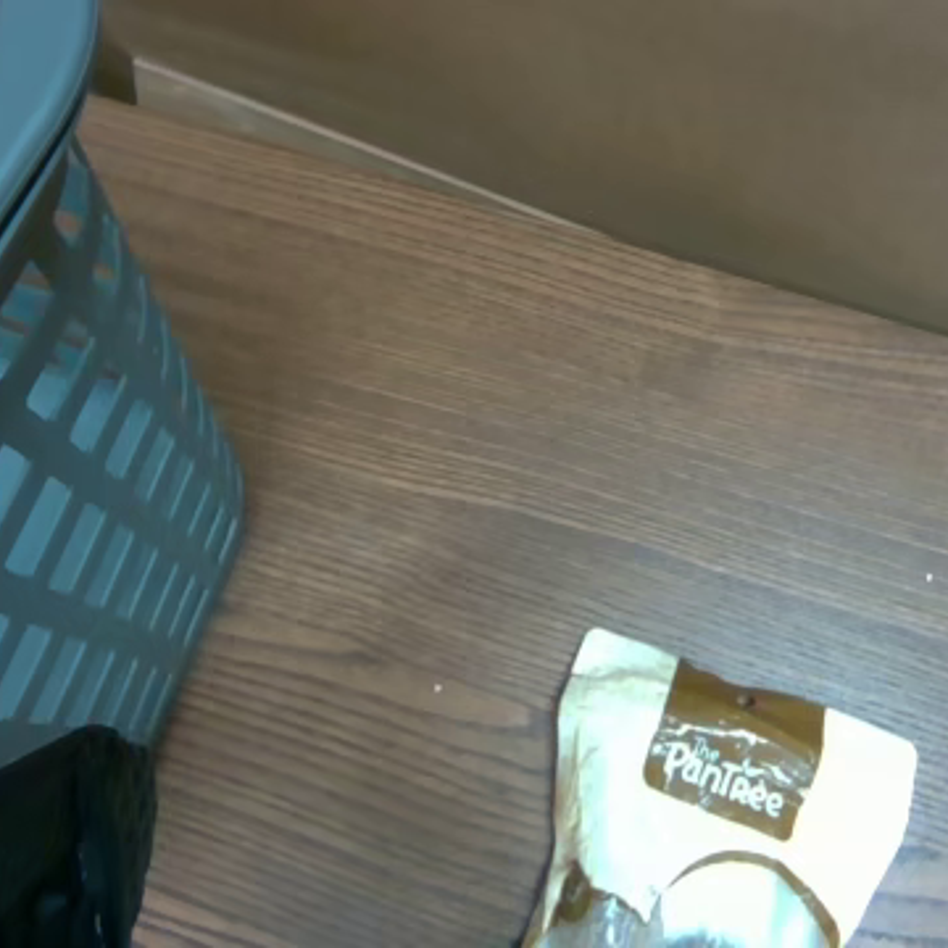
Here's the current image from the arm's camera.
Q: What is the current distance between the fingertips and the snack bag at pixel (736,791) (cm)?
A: 29 centimetres
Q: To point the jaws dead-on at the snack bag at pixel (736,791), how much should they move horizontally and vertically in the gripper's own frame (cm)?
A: 8 centimetres right, 20 centimetres down
